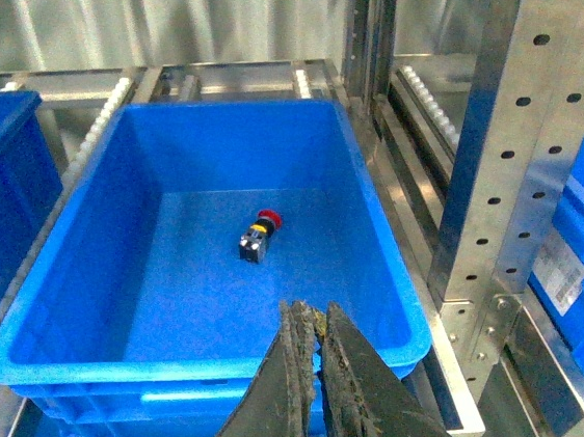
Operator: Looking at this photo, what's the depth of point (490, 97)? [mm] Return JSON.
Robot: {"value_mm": 346}
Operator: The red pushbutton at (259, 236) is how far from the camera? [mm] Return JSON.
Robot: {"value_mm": 591}
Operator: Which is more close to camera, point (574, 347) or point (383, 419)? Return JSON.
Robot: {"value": "point (383, 419)"}
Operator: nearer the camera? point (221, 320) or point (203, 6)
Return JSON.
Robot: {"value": "point (221, 320)"}
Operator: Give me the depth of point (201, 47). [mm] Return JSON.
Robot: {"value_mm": 1120}
